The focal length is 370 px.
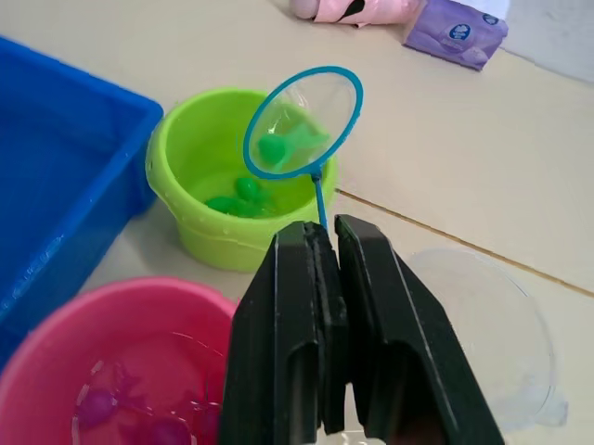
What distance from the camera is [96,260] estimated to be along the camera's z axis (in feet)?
0.764

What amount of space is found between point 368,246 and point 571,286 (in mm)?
345

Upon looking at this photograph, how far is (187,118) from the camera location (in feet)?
0.740

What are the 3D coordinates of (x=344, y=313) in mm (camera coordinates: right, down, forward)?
(8, 17, 64)

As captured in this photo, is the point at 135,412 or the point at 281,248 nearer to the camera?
the point at 281,248

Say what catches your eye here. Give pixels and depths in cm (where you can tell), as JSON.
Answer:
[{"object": "net", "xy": [303, 123]}, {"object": "green fish", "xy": [289, 145], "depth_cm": 20.5}, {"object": "green bucket", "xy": [200, 198]}]

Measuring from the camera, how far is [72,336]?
0.163 meters

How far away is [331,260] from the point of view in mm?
74

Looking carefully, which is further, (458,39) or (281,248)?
(458,39)

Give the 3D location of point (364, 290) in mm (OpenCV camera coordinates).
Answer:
(11, 13, 63)

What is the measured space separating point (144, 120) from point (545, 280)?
1.140 ft

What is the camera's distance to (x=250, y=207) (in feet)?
0.856

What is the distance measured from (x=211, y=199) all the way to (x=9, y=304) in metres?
0.133

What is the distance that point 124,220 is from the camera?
0.247 metres

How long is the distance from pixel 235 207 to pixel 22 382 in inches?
5.99

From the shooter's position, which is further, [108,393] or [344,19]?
[344,19]

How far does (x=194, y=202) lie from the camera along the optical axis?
0.194 m

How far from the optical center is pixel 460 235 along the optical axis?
1.071ft
